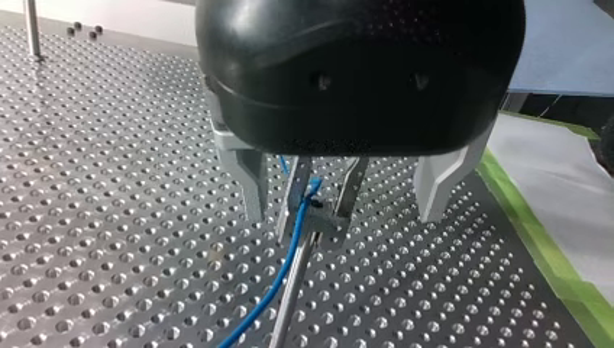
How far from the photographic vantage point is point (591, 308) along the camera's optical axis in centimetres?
37.9

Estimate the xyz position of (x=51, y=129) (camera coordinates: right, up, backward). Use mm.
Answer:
(-246, 55, -417)

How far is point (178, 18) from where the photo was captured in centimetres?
70.2

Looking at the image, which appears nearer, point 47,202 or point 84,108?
point 47,202

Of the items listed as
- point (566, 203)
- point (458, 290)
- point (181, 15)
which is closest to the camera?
point (458, 290)

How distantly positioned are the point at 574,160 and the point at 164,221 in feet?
1.995

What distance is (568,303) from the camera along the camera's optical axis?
376mm

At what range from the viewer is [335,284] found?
33.4cm

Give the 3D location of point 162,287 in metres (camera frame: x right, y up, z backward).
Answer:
(-0.100, -0.067, -0.295)

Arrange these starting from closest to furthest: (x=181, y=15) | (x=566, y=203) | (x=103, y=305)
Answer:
1. (x=103, y=305)
2. (x=566, y=203)
3. (x=181, y=15)

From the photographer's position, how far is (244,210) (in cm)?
37.9

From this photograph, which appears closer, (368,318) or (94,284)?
(94,284)

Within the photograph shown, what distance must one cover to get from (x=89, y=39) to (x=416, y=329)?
583mm

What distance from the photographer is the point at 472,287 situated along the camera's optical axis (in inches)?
14.40

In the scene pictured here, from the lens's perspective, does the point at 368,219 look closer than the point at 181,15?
Yes

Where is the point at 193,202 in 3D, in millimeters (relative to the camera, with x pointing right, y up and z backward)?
(-101, -12, -375)

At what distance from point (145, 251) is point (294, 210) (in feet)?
0.579

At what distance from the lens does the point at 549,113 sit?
120.0 cm

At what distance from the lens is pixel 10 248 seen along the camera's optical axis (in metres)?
0.293

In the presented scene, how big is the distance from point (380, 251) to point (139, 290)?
19.3cm

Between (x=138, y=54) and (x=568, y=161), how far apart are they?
64.3cm

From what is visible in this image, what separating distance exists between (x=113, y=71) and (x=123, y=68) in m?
0.018

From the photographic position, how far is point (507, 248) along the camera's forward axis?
425 mm
